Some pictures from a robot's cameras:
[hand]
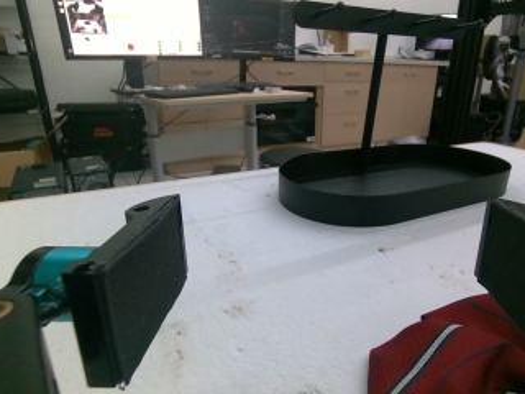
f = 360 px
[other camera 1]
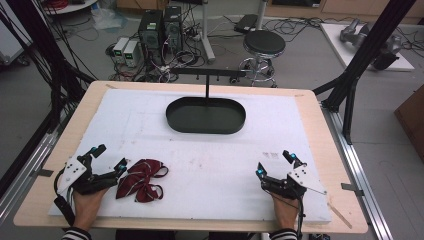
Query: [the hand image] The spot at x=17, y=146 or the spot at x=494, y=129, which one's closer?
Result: The spot at x=17, y=146 is nearer.
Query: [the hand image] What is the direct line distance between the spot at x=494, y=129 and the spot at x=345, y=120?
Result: Straight line: 1.56 meters.
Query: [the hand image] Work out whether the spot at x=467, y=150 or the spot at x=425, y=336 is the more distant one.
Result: The spot at x=467, y=150 is further.
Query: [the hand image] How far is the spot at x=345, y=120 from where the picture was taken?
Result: The spot at x=345, y=120 sits about 3.14 meters away.
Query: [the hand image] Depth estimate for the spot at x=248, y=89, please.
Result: I'd say 1.78 meters.
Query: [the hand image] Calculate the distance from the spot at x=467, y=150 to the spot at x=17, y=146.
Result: Looks like 2.49 meters.
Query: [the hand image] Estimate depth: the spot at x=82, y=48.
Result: I'd estimate 1.48 meters.
